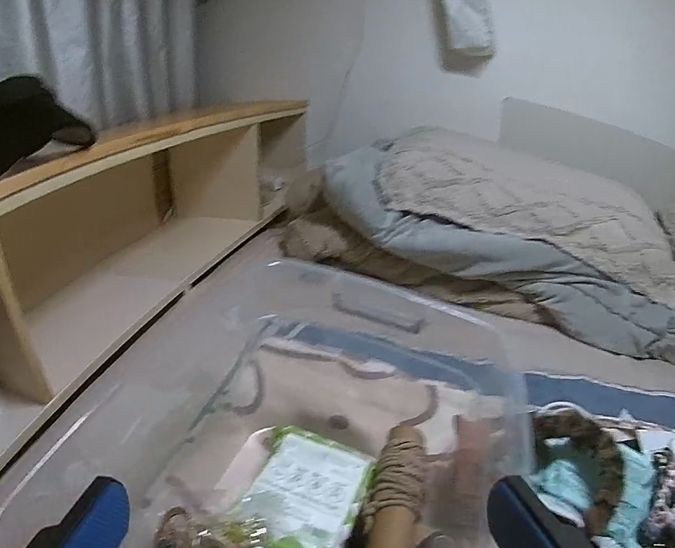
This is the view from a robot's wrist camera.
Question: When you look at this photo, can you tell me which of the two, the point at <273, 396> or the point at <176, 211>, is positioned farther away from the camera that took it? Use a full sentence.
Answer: Given the point at <273, 396> and the point at <176, 211>, the farther one from the lens is the point at <176, 211>.

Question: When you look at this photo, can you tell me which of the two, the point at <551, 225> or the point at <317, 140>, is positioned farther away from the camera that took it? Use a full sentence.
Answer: Given the point at <551, 225> and the point at <317, 140>, the farther one from the lens is the point at <317, 140>.

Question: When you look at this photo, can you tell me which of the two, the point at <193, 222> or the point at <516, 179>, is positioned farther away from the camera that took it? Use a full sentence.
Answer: Given the point at <193, 222> and the point at <516, 179>, the farther one from the lens is the point at <193, 222>.

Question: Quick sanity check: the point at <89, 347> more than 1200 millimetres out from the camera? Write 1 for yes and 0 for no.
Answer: 0

